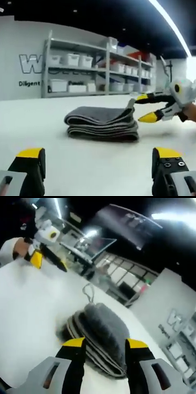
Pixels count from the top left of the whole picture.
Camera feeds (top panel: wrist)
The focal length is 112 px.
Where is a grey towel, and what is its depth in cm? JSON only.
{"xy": [103, 123], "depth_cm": 26.1}
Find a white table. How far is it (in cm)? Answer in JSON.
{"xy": [84, 179], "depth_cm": 13.3}
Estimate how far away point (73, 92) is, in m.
2.638
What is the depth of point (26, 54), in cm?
216.1
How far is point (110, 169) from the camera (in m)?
0.157
